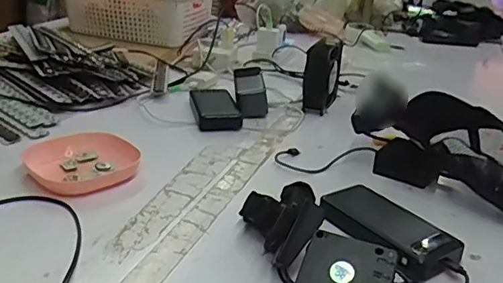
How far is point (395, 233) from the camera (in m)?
0.579
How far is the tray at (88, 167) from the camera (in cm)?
70.8
